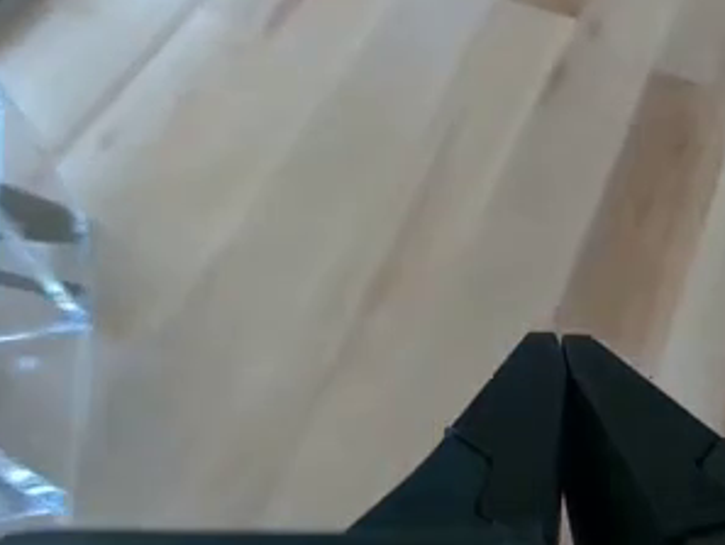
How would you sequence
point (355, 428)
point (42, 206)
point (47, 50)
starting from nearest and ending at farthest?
point (355, 428)
point (42, 206)
point (47, 50)

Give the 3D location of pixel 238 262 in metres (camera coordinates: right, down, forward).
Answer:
(-0.048, -0.004, 0.326)

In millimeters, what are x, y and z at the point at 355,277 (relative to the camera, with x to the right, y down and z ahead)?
(-2, 2, 316)

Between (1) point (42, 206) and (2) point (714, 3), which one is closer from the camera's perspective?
(1) point (42, 206)

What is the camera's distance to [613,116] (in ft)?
1.126

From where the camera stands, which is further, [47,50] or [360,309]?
[47,50]

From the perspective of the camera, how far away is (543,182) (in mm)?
328

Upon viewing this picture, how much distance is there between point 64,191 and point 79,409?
0.100m

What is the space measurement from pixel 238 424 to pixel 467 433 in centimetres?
22.5

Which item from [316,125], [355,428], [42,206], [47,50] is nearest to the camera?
[355,428]

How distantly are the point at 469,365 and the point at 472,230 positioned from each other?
59mm

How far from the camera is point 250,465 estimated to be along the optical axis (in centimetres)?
28.2

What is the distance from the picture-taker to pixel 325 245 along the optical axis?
0.325 m

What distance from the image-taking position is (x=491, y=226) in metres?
0.320

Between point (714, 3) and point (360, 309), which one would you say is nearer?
point (360, 309)

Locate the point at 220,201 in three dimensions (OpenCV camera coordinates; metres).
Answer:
(-0.057, -0.030, 0.343)

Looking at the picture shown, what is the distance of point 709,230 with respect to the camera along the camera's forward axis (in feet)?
1.001

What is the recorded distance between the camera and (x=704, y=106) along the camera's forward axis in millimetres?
340

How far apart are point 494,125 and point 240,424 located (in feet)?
0.542

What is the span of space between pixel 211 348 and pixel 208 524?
64 mm

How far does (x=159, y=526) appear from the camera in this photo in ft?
0.904

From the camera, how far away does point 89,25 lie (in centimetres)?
41.0

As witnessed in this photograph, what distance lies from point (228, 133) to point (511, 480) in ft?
1.039
